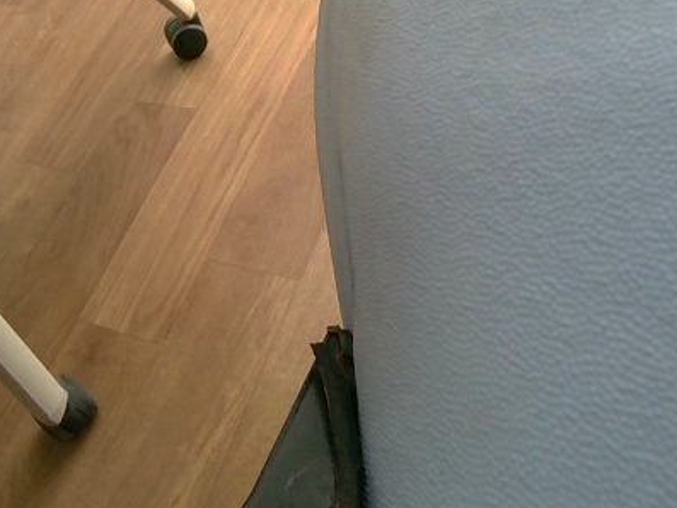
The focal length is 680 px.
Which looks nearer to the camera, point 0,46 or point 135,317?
point 135,317

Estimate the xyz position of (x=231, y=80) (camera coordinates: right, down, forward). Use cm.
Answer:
(-14.0, -22.6, 86.8)

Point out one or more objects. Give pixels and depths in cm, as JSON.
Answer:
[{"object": "black caster", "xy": [188, 38], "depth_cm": 90.7}]

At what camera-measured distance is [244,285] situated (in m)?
0.70

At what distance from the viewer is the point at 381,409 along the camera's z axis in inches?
3.01

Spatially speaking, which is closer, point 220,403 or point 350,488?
point 350,488

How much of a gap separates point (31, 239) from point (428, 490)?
0.82 meters

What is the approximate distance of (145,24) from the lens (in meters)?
0.99

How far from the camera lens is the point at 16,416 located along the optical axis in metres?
0.68

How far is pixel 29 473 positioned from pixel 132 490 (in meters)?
0.11

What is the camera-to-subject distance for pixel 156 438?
2.095 feet

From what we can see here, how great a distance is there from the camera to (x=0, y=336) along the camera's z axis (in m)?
0.58

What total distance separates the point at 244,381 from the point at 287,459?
1.945 ft

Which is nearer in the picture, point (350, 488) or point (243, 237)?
point (350, 488)

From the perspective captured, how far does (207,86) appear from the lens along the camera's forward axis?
34.36 inches

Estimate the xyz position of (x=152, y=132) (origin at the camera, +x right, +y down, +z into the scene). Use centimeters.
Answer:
(-23.7, -15.6, 85.0)

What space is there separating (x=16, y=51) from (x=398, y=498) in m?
1.14

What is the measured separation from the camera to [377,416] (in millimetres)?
77
